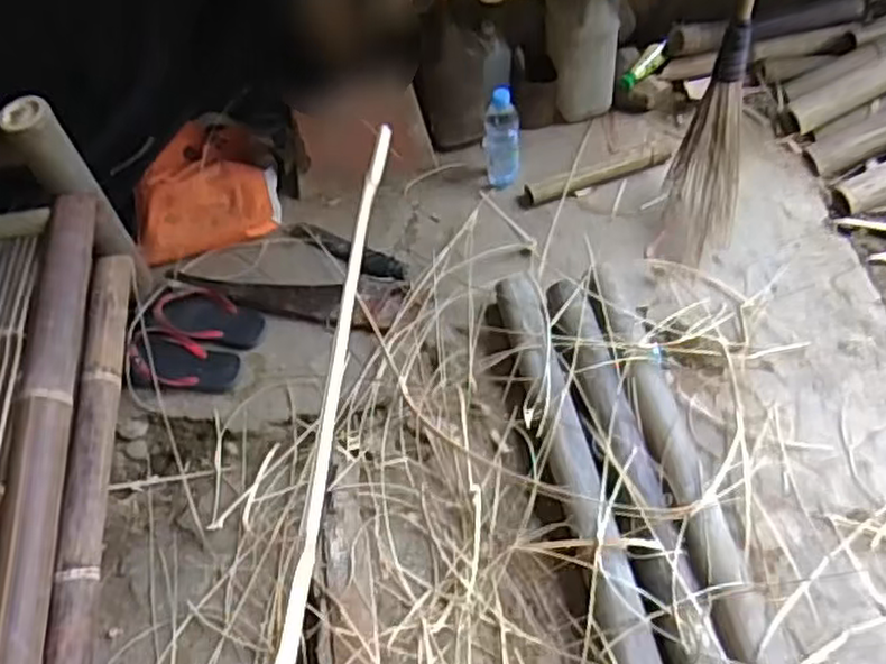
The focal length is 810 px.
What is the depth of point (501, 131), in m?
1.55
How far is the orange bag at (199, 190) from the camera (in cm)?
162.1
